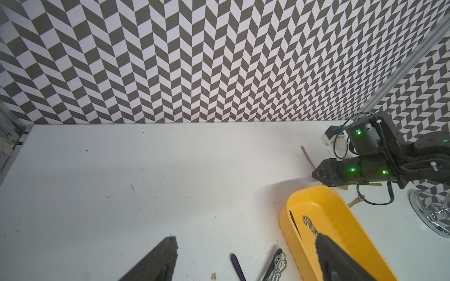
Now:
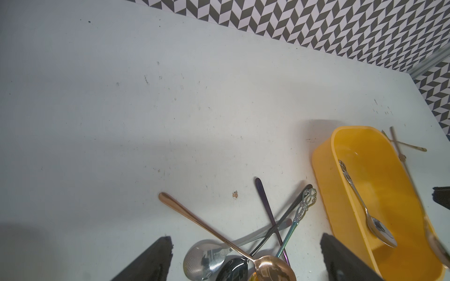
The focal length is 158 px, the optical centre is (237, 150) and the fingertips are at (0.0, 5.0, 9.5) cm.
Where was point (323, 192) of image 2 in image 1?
[293, 252]
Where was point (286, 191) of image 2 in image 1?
[260, 260]
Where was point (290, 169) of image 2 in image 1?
[262, 237]
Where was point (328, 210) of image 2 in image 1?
[300, 271]
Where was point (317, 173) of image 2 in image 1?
[285, 235]
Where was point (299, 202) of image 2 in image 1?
[272, 270]
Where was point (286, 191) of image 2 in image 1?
[261, 260]
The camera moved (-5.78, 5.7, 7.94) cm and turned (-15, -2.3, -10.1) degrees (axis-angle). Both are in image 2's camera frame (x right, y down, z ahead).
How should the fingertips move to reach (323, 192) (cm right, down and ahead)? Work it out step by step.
Same point in image 1: (293, 252)
Lens distortion: small
Corrected for the turn = (293, 252) rotated by (15, 2.3, 10.1) degrees = (279, 209)
Shift in x = 279 - 323 = -44 px
Pixels from centre = 279 - 237 = 42 px
Depth = (focal length * move right - pixels from centre * move ahead) / shift = (158 * (-5.78) - 42 * 7.94) / (-44) = (-913.24 - 333.48) / (-44) = -1246.72 / (-44) = 28.3 cm
Right of the camera ≈ 15.2 cm
Down from the camera ≈ 7.0 cm
From the fingertips = (right, down, depth) - fingertips = (15.2, 7.0, 28.3) - (0.0, 5.0, 9.5) = (15.2, 2.0, 18.8) cm
Would the fingertips close on that exact spot? no
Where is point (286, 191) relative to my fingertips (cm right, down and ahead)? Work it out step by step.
Same point in image 1: (260, 260)
Lens distortion: small
Corrected for the turn = (260, 260) rotated by (15, 2.3, 10.1) degrees = (249, 210)
Shift in x = 249 - 286 = -37 px
Pixels from centre = 249 - 237 = 12 px
Depth = (focal length * move right - pixels from centre * move ahead) / shift = (158 * (-5.78) - 12 * 7.94) / (-37) = (-913.24 - 95.28) / (-37) = -1008.52 / (-37) = 27.3 cm
Right of the camera ≈ 8.3 cm
Down from the camera ≈ 6.7 cm
From the fingertips = (right, down, depth) - fingertips = (8.3, 6.7, 27.3) - (0.0, 5.0, 9.5) = (8.3, 1.7, 17.8) cm
Would the fingertips close on that exact spot? no
